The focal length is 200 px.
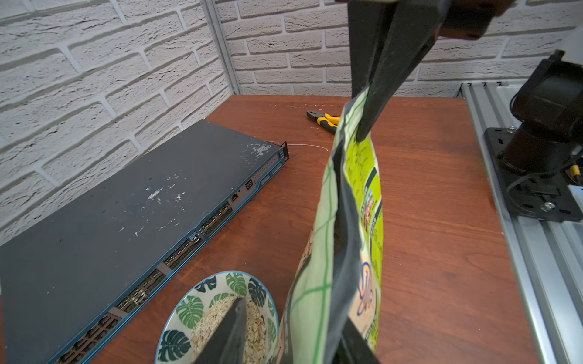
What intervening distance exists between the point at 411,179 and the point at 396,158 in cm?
5.9

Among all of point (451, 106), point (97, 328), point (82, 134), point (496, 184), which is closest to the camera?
point (97, 328)

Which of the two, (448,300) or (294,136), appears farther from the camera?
(294,136)

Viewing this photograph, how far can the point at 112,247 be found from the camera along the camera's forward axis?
31.2 cm

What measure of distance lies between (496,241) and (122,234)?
541 mm

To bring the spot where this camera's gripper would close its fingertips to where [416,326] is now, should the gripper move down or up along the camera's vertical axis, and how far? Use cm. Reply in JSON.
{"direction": "down", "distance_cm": 9.2}

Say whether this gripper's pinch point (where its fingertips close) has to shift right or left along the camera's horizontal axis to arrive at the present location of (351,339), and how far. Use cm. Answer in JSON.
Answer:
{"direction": "right", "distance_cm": 2.1}

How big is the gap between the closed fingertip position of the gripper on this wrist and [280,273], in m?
0.20

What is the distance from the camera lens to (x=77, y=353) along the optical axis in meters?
0.24

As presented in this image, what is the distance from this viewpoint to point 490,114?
440mm

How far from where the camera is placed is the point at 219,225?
0.34 meters

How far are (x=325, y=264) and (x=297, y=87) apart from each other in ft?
2.26

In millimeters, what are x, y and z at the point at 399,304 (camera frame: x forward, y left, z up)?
(239, -132, -128)

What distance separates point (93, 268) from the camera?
0.957ft

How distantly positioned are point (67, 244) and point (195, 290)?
0.27 meters

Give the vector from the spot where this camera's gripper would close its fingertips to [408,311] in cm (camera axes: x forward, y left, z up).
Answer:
(13.9, -13.9, -8.2)

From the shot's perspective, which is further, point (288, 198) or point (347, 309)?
point (288, 198)

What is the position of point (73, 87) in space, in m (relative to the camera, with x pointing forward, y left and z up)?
(0.401, 0.421, 0.185)

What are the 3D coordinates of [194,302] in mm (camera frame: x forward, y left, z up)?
(232, 105, -122)

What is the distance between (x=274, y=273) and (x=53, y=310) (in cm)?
28.1

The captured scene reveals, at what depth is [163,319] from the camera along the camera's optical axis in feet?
0.89

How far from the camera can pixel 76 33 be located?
39.3cm

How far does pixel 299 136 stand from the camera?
507mm

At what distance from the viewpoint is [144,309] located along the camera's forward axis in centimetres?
28.3

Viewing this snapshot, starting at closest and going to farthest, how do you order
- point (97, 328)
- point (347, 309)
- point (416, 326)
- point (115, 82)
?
point (347, 309) → point (416, 326) → point (97, 328) → point (115, 82)

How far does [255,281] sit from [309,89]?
23.35 inches

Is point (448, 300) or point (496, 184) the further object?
point (496, 184)
